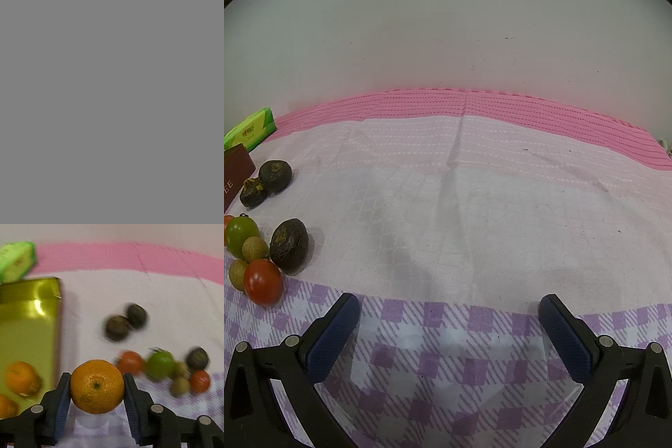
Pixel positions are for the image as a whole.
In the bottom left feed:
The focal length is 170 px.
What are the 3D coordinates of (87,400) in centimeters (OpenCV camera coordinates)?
(-1.5, 4.0, 9.7)

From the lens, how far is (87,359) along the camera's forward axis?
8.62 inches

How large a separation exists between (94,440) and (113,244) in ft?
1.507

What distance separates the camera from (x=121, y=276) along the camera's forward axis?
33.3 cm

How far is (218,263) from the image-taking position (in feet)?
1.470

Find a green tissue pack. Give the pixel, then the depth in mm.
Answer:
(7, 261), 253 mm

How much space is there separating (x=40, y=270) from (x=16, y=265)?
6.6 cm

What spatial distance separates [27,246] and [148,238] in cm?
33.2

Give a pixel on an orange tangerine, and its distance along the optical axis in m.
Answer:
[97, 390], 0.098 m

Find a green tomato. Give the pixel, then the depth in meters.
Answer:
[160,366], 0.191 meters

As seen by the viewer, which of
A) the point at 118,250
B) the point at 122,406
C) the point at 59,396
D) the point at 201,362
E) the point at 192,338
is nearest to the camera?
the point at 59,396

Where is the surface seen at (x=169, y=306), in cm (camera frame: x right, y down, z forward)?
(10.6, -5.4, 29.3)

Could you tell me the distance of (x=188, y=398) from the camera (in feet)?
0.646

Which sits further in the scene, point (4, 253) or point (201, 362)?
point (4, 253)

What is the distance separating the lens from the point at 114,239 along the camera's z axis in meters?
0.417

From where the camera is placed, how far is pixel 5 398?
153 millimetres

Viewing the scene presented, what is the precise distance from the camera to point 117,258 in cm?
37.8

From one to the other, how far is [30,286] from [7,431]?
0.241 meters

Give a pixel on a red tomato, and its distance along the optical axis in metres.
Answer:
(131, 362), 0.193 metres

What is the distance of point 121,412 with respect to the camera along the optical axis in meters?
0.182
